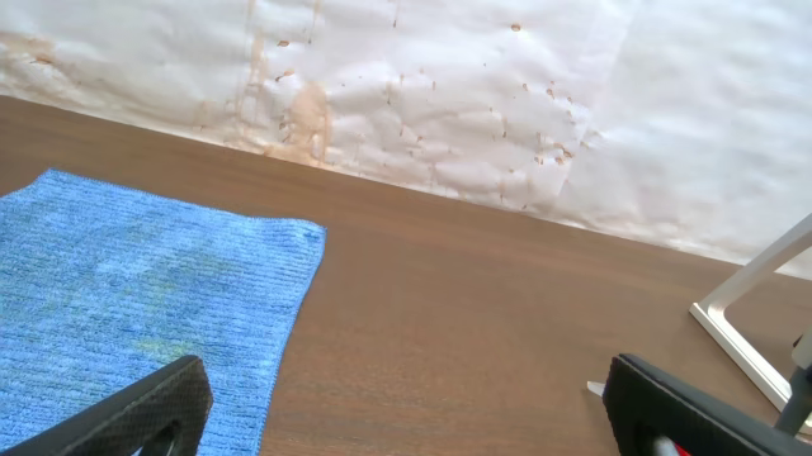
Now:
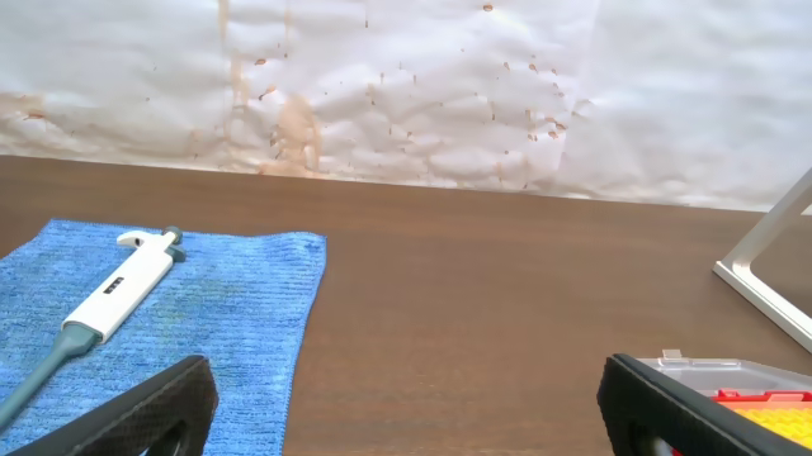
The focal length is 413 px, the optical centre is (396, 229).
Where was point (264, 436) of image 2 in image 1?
[245, 419]
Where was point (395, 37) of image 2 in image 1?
[421, 41]
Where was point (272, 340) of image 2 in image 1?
[262, 324]
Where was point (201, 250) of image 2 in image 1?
[199, 223]
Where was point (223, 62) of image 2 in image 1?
[246, 38]
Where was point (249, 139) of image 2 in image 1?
[259, 119]
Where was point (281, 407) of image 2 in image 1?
[264, 392]
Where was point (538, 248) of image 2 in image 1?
[530, 270]
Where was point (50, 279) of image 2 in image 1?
[41, 230]
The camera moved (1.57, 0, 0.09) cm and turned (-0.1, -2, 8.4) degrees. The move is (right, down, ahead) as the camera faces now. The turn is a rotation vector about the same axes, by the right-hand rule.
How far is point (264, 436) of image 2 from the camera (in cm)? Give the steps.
In image 1: (245, 419)
Lens distortion: small
Corrected for the turn = (245, 419) rotated by (0.1, 2, -8.4) degrees = (290, 435)
Shift in x = 290 - 264 = 26 px
Pixels from centre = 290 - 396 = -106 px
Depth = (focal length * move right - pixels from centre * move ahead) / shift = (413 * 1.57 - (-106) * 0.09) / 26 = (648.41 - (-9.54)) / 26 = 657.95 / 26 = 25.3 cm
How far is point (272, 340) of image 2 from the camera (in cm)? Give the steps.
In image 1: (262, 324)
Lens distortion: small
Corrected for the turn = (262, 324) rotated by (0.1, 2, -8.4) degrees = (293, 340)
Shift in x = 293 - 272 = 21 px
Pixels from centre = 293 - 396 = -103 px
Depth = (focal length * move right - pixels from centre * move ahead) / shift = (413 * 1.57 - (-103) * 0.09) / 21 = (648.41 - (-9.27)) / 21 = 657.68 / 21 = 31.3 cm
